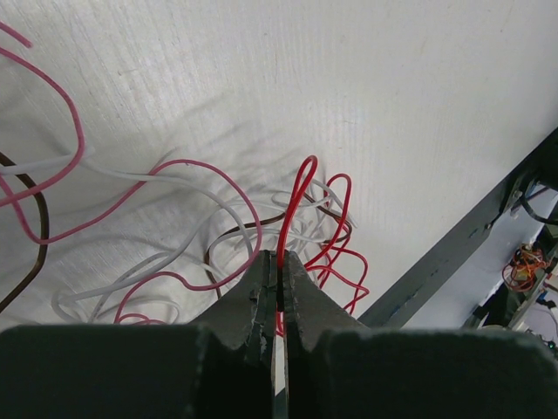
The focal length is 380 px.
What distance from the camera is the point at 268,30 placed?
132 mm

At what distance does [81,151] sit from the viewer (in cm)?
11.2

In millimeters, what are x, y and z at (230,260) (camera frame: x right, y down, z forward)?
(-23, 24, 182)

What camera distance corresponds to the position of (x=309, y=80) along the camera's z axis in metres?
0.16

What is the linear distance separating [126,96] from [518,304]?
3.61 metres

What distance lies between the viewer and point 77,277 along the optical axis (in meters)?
0.13

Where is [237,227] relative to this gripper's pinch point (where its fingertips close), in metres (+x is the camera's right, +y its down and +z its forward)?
(-0.020, -0.011, 0.023)

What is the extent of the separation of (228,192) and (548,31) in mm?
310

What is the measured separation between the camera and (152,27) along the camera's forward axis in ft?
0.35

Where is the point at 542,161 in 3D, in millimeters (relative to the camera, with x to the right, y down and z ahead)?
(353, -64, 496)

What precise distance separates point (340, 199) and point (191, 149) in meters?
0.11

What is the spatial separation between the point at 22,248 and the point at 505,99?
349mm

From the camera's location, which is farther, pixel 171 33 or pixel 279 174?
pixel 279 174

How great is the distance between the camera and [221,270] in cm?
18.1

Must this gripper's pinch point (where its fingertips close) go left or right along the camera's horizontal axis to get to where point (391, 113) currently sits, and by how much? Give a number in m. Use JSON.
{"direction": "right", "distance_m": 0.062}

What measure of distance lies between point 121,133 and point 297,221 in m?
0.11

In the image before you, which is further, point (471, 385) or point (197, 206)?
point (197, 206)

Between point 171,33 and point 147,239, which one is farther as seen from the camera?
point 147,239

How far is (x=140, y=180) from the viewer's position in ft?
0.42

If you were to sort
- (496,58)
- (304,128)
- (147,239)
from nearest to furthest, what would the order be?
(147,239) < (304,128) < (496,58)

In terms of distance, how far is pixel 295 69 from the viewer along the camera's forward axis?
0.15 metres

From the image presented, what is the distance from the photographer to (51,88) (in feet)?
0.32

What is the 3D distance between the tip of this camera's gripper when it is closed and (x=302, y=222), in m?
0.06

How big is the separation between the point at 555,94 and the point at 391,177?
0.965 ft

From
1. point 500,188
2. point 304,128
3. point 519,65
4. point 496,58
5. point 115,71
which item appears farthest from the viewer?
point 500,188

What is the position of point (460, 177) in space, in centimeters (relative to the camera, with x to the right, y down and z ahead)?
(16.3, -2.9, 33.5)

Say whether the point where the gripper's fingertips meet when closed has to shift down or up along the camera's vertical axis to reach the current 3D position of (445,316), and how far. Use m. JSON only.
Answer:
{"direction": "down", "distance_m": 0.165}
